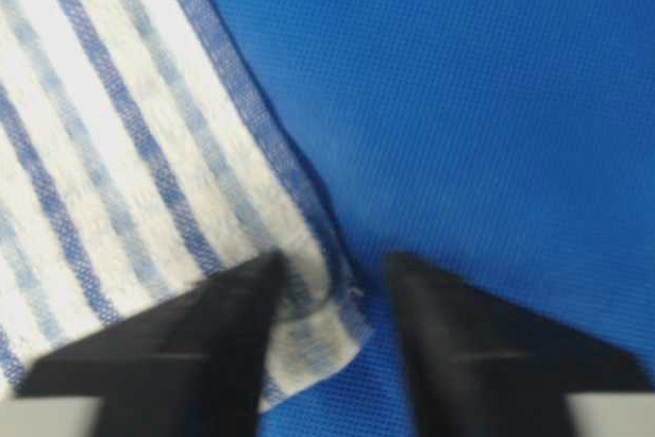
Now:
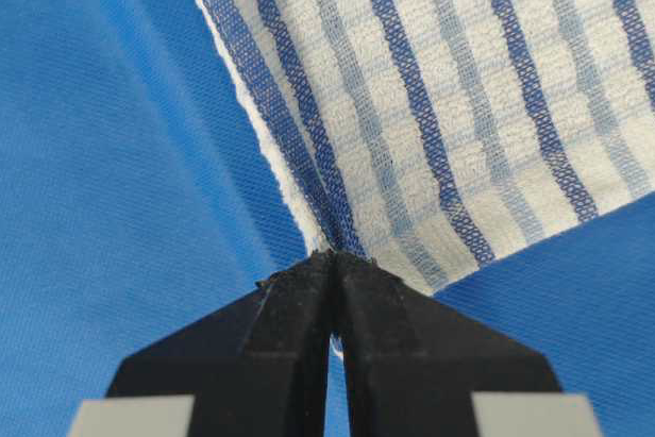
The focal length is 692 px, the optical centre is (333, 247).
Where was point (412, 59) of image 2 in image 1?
out of view
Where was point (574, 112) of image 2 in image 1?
out of view
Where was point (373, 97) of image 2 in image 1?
out of view
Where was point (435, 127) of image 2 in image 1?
out of view
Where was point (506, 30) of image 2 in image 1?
out of view
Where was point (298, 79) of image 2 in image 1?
out of view
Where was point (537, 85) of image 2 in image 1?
out of view
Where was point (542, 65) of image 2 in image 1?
out of view
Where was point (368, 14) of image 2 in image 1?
out of view
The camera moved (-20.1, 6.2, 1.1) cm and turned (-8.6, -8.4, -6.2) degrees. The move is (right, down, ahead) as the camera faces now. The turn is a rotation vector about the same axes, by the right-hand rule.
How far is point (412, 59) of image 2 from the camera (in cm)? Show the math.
In image 1: out of view, so can't triangulate
Depth by eye ~ 17.3 cm
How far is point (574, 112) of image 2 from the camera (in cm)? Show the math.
In image 1: out of view, so can't triangulate
Depth by eye ~ 17.5 cm
